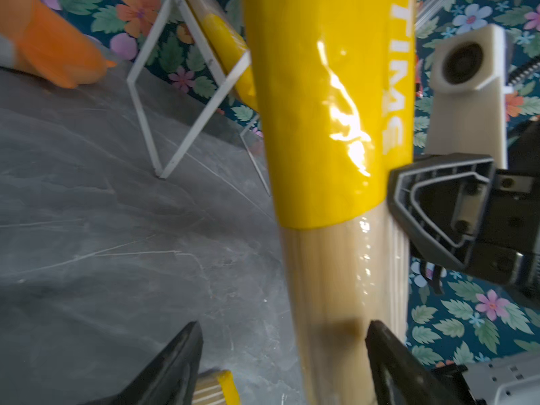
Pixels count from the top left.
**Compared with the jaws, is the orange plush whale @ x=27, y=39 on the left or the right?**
left

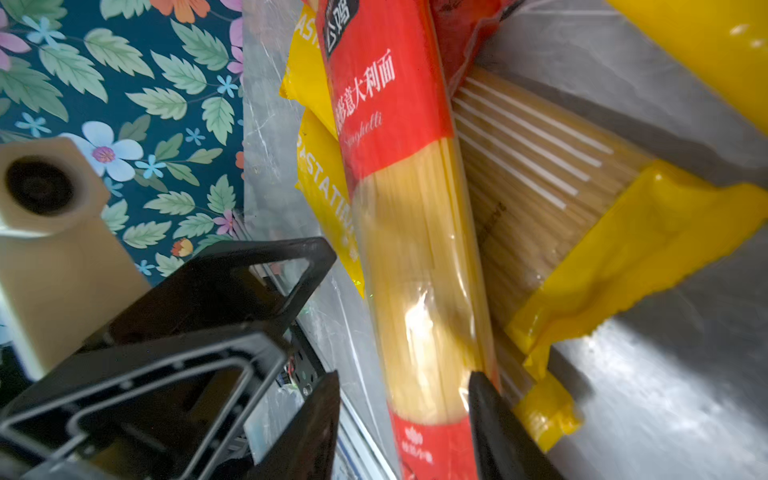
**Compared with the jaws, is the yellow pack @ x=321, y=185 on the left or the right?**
left

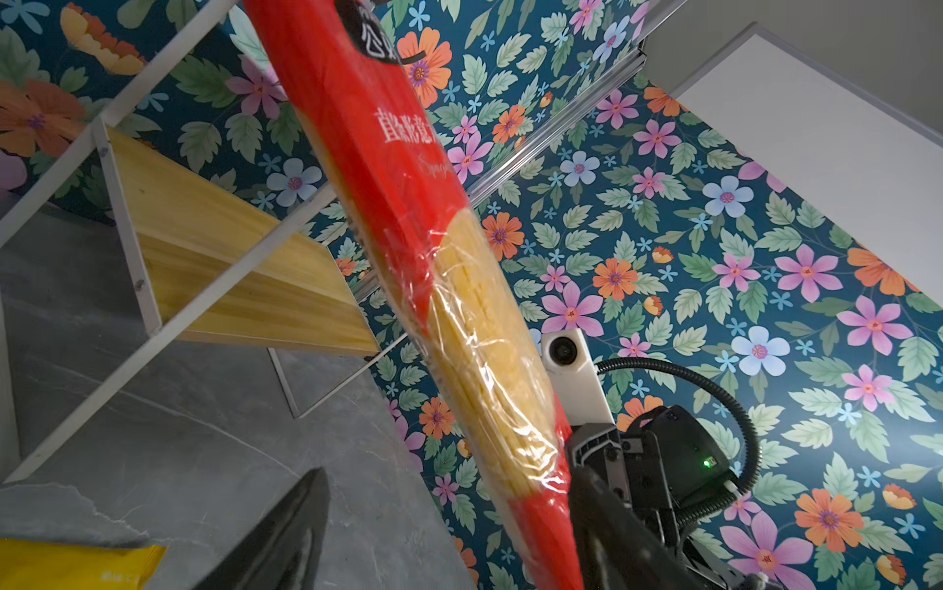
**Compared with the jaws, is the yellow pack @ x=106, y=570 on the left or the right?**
left

